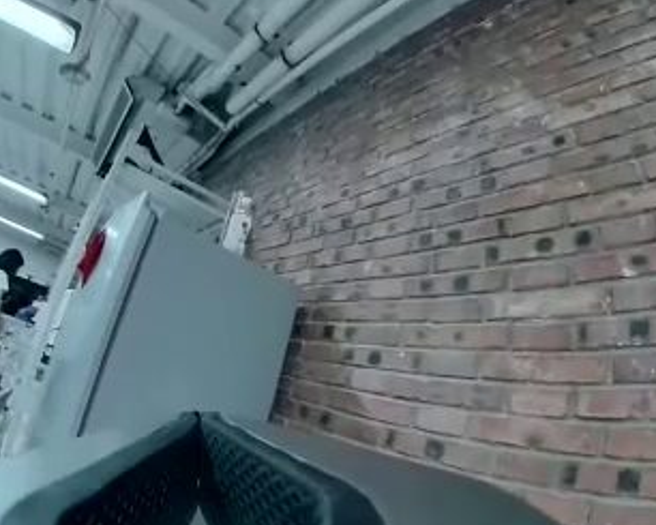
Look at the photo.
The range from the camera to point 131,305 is 57 centimeters.
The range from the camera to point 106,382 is 51 centimeters.
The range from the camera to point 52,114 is 203 centimeters.
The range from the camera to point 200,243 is 72 centimeters.
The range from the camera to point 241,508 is 8 centimeters.
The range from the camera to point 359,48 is 128 centimeters.
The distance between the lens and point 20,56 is 141 centimeters.
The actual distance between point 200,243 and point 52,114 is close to 280 centimeters.
